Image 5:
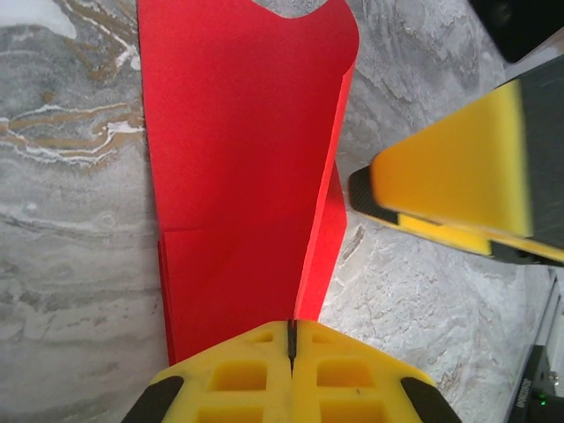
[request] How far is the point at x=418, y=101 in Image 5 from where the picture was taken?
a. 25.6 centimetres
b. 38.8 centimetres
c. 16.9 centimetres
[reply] a
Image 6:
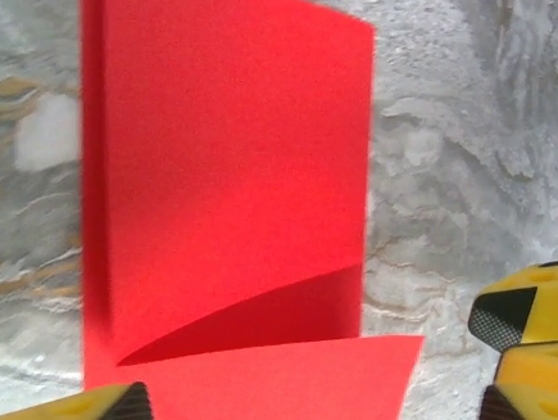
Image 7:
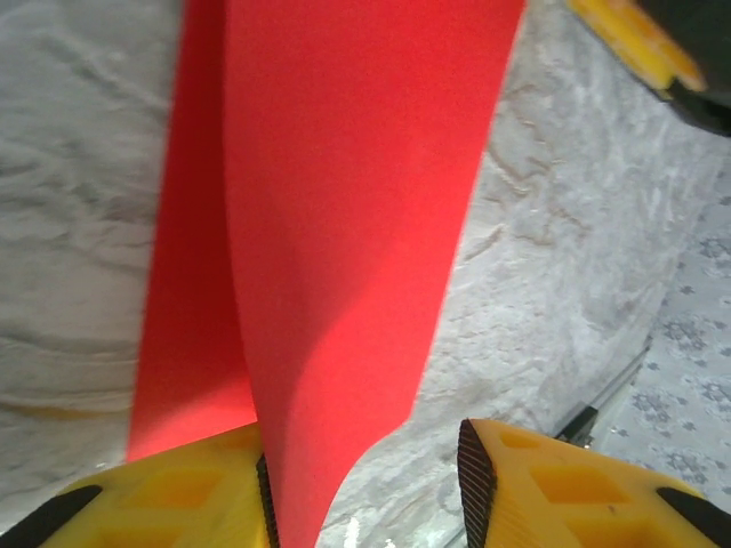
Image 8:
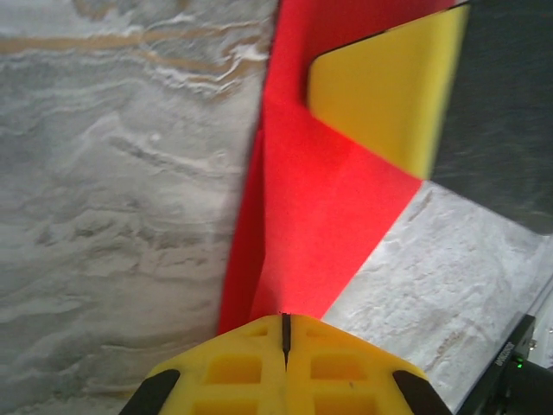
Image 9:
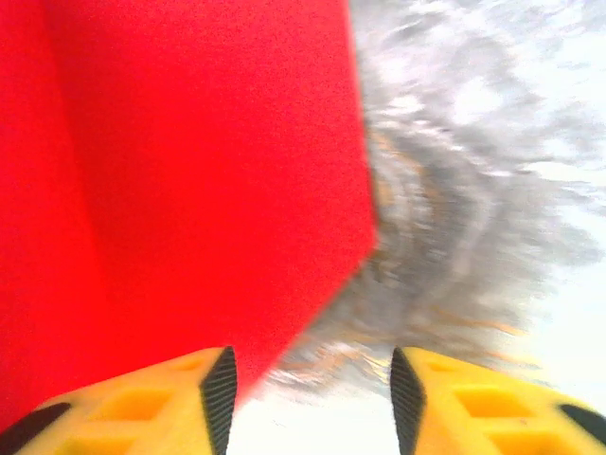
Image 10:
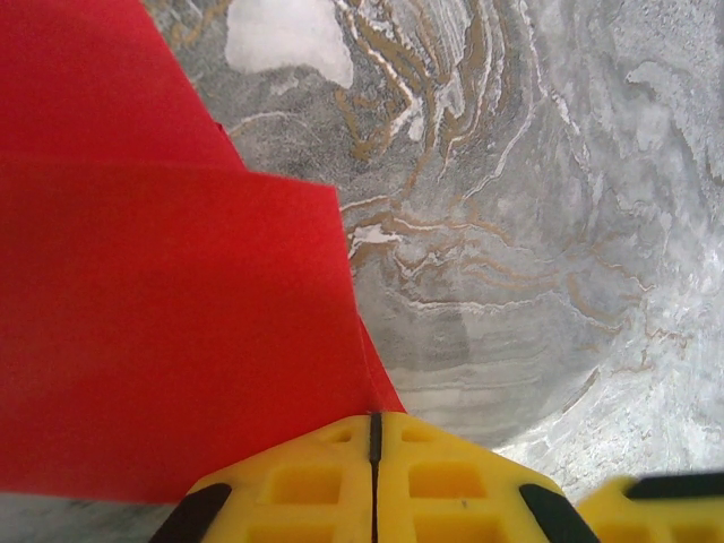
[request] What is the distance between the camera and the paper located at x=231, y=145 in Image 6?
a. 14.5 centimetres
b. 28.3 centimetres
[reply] a
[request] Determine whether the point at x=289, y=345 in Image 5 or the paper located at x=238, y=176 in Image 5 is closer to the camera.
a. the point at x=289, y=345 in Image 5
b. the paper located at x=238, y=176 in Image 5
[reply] a
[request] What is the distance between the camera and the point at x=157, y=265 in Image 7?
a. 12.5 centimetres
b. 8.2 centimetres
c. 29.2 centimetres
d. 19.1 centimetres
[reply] b
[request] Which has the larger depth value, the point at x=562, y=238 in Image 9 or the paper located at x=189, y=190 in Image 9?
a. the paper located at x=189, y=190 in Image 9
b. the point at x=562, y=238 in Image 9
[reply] a
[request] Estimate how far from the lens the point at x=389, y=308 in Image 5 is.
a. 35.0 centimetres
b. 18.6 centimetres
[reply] b
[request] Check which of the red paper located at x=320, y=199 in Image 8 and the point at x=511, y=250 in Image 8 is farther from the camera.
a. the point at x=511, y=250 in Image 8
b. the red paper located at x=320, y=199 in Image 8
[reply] a
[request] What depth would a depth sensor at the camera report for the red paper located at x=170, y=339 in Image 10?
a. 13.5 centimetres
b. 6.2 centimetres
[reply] b
